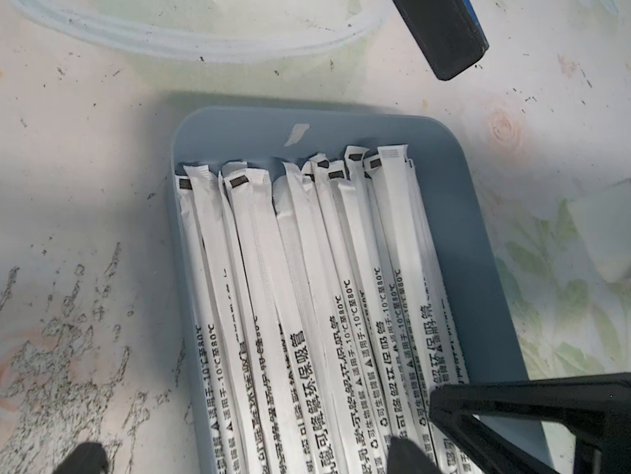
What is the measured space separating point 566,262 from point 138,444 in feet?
1.159

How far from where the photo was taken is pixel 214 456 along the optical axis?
0.590ft

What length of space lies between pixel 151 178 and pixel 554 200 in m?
0.344

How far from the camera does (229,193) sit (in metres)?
0.210

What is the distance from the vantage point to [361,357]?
235 mm

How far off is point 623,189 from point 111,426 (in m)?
0.201

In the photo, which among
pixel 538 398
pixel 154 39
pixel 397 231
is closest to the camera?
pixel 538 398

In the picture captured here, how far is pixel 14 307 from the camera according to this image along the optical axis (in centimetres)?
15.6

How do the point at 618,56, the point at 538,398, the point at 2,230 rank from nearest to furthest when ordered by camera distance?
the point at 2,230
the point at 538,398
the point at 618,56

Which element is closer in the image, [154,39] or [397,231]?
[154,39]

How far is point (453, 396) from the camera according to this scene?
0.211 metres

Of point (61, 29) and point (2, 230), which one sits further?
point (61, 29)

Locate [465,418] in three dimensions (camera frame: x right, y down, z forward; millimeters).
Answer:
(66, 78, 209)

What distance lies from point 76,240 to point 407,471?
0.160 m

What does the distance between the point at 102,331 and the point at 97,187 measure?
0.209ft

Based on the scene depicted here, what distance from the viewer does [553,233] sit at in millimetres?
380

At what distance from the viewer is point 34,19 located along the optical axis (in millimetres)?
181

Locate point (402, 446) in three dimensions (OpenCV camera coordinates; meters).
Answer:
(0.017, 0.042, 0.096)

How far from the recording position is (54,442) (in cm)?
15.6

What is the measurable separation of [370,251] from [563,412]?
0.109 metres

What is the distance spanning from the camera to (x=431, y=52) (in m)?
0.339

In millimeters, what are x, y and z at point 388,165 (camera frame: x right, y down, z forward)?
(43, -43, 270)

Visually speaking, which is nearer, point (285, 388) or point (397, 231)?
point (285, 388)
